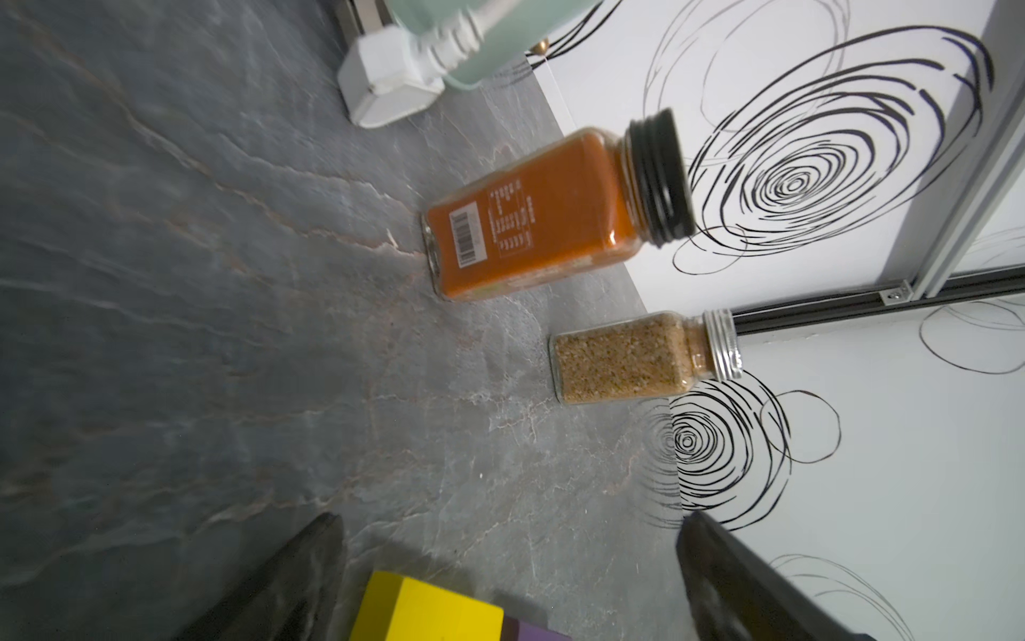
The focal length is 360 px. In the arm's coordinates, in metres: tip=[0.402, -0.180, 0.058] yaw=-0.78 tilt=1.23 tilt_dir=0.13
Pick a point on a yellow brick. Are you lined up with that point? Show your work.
Yellow brick: at (407, 610)
Where the gripper would land if it went straight down: (378, 516)
Offset right in the image: about 0.001 m
Offset up in the image: about -0.023 m
Image right, in the arm's axes = (cos(yaw), sin(yaw)) = (cos(-0.78), sin(-0.78)) = (0.711, -0.703)
Image up, in the arm's axes = (-sin(yaw), cos(yaw)) = (0.703, 0.711)
Move = offset right * image right + offset up * image up = 0.001 * (0.711, -0.703) + (-0.023) * (0.703, 0.711) = (-0.015, -0.017) m
Goal = tip + move = (0.402, -0.180) + (-0.015, -0.017) = (0.387, -0.197) m
Distance to move = sqrt((-0.015)^2 + (-0.017)^2) = 0.023 m
Lined up (within 0.02 m)? 0.023 >= 0.02, so no
